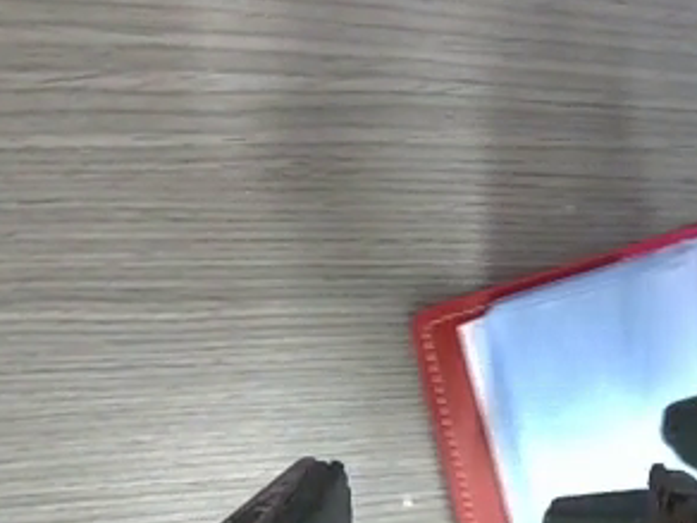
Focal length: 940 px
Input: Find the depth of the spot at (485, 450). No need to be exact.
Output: ~0.23 m
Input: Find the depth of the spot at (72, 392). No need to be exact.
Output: ~0.22 m
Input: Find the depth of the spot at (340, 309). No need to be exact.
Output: ~0.22 m
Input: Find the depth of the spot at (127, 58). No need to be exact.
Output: ~0.21 m
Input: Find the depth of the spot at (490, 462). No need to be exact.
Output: ~0.24 m
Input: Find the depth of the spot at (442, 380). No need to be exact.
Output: ~0.23 m
